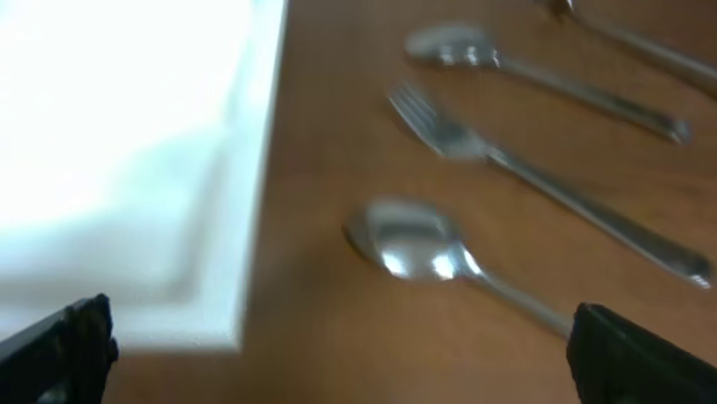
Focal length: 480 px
State the lateral offset of the metal utensil at x=451, y=138 with respect to the gripper tips. A rough figure will do. right by 7 centimeters
How far would my fingertips travel in a straight line to get to the grey metal handle at x=671, y=128? A rough figure will do. 29 centimeters
Lateral shift needed to align the end effector with the spoon at x=405, y=237? A rough figure will do. right by 4 centimeters
How far does the arm still need to advance before the fingertips are even with the spoon at x=405, y=237? A rough figure will do. 14 centimeters
